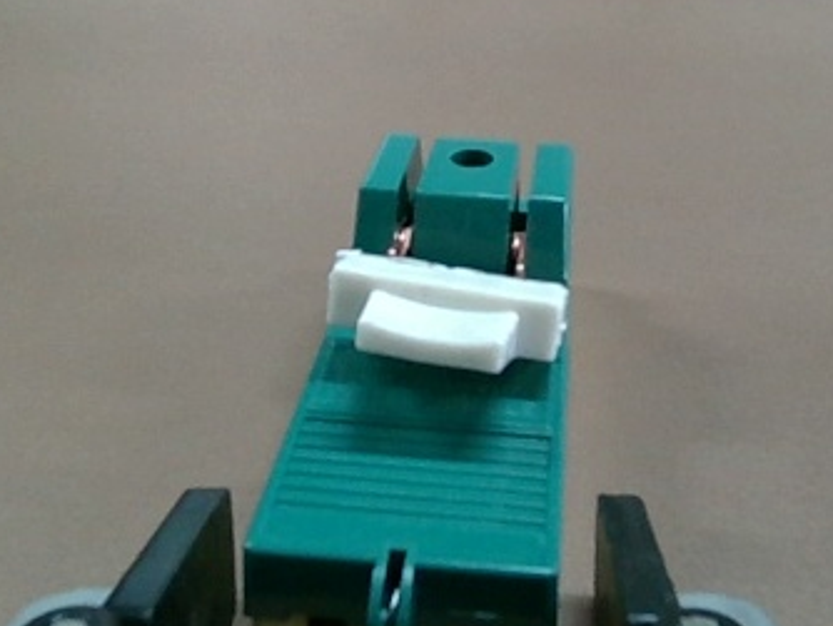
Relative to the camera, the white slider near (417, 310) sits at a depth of 14.9 cm.
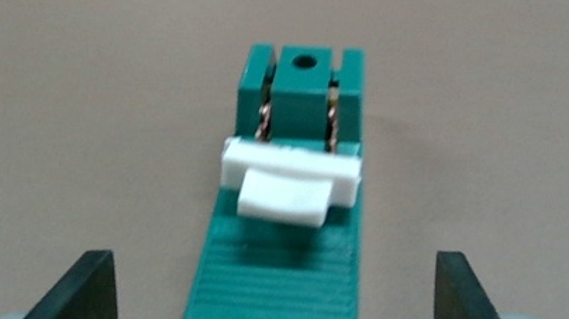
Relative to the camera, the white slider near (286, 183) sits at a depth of 14.6 cm.
